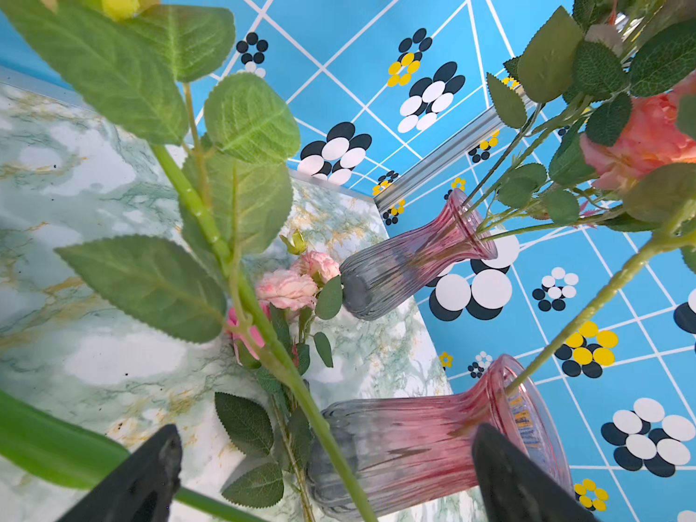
Suppose a grasp at the current spot misses the purple vase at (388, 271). Seen from the camera, which side of the empty grasp is the purple vase on, left or right?
Right.
Which of right or left would make the claim 'the purple vase isn't on the gripper's ___' a lie, judging by the camera view?
Right.
